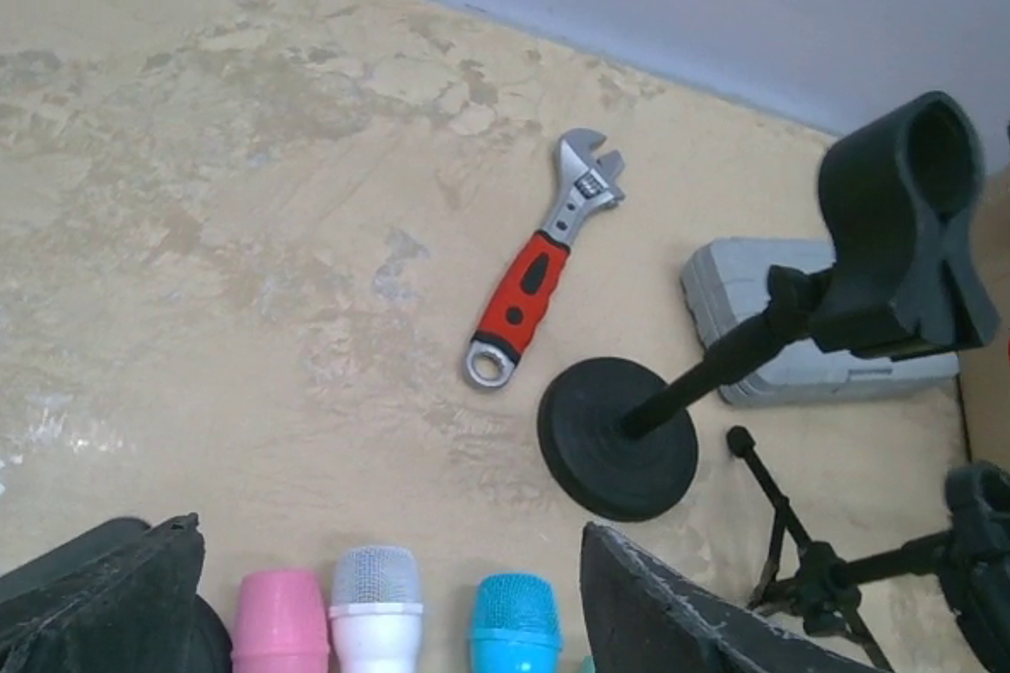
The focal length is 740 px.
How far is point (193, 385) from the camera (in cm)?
40.8
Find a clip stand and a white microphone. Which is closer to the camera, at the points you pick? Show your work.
Clip stand: pixel (896, 306), depth ≈ 25.8 cm
White microphone: pixel (376, 607), depth ≈ 34.5 cm
Depths: 25.8 < 34.5
Answer: clip stand
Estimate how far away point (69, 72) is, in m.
0.46
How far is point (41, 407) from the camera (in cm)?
37.9
